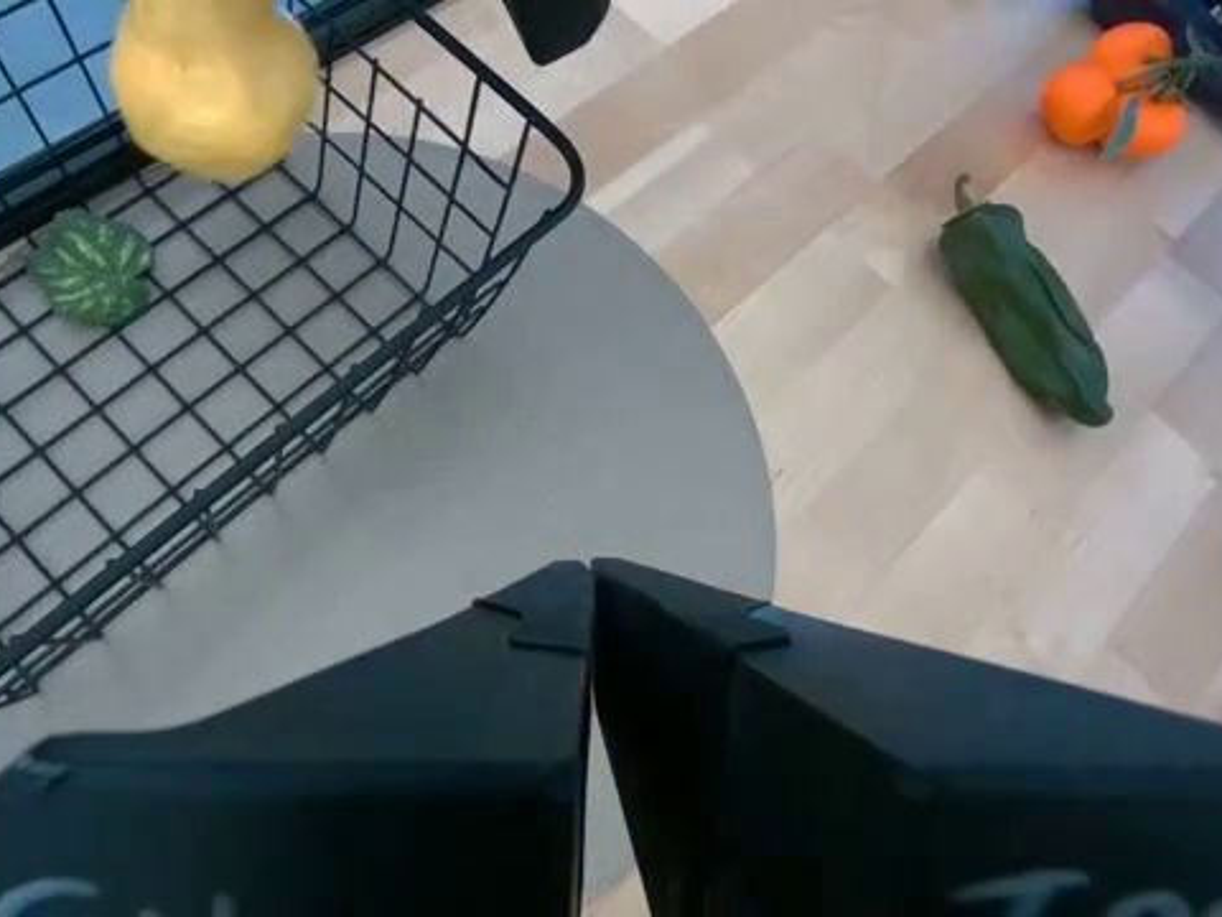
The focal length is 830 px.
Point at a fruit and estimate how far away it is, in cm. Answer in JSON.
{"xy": [1075, 100], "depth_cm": 48.8}
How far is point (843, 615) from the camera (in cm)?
37.3
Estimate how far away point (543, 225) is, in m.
0.277
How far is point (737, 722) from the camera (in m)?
0.063
